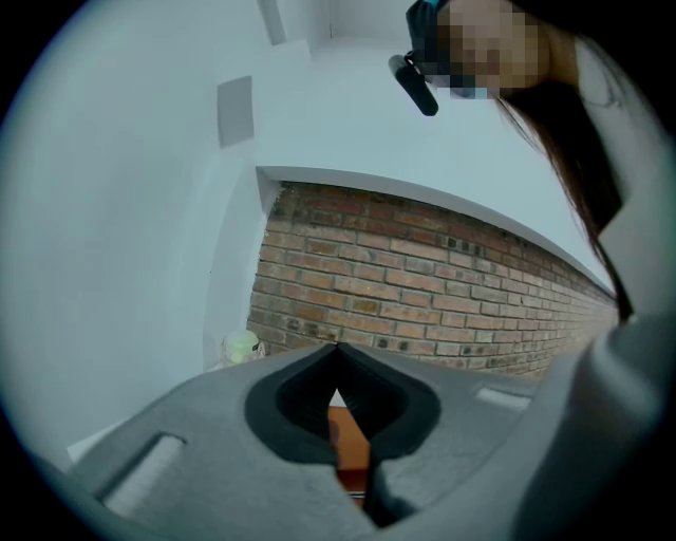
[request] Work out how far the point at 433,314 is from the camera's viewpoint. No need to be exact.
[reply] approximately 525 mm
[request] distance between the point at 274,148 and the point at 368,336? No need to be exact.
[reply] approximately 733 mm
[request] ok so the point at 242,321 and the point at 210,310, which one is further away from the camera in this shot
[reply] the point at 242,321
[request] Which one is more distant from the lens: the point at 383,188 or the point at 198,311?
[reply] the point at 383,188
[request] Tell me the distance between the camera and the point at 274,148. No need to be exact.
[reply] approximately 456 mm
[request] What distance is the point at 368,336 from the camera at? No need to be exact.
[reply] approximately 528 mm
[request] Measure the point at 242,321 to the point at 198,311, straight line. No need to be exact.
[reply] approximately 201 mm
